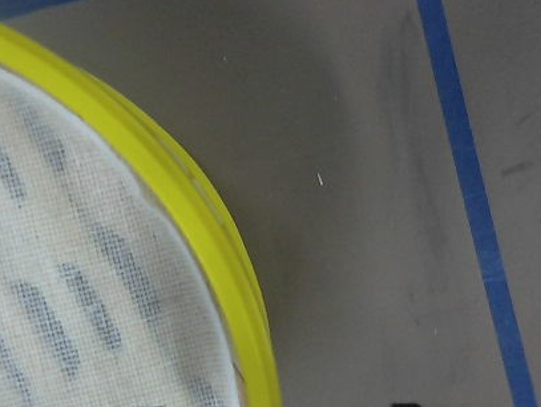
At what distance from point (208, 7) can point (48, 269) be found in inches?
5.18

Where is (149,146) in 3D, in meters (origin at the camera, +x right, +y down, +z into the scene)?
(-0.027, -0.013, 0.136)

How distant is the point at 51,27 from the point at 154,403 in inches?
6.17

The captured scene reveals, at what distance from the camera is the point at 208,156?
25.2 centimetres

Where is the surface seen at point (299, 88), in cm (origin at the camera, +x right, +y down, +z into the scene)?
(1.2, -4.7, 25.3)

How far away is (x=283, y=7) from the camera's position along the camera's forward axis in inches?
9.86

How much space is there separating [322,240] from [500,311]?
82mm

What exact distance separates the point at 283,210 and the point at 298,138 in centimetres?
3.0

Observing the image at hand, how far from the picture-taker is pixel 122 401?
17.1 centimetres

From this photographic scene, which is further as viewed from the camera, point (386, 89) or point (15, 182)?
point (386, 89)

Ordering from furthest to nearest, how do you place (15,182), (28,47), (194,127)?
(194,127) > (15,182) > (28,47)

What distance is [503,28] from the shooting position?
0.848ft

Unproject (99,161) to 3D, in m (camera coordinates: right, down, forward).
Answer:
(-0.046, -0.011, 0.163)

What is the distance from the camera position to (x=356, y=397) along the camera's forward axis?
0.865 feet

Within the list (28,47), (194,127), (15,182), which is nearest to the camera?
(28,47)

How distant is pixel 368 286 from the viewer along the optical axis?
10.28 inches

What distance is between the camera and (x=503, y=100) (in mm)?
261

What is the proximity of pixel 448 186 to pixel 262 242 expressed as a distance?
0.266 feet

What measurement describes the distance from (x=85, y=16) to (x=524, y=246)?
20.5 centimetres

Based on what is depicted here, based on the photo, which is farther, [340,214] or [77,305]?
[340,214]

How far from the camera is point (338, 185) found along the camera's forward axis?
0.844ft

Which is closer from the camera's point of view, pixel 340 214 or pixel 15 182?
pixel 15 182

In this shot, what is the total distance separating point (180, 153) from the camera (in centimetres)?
24.3
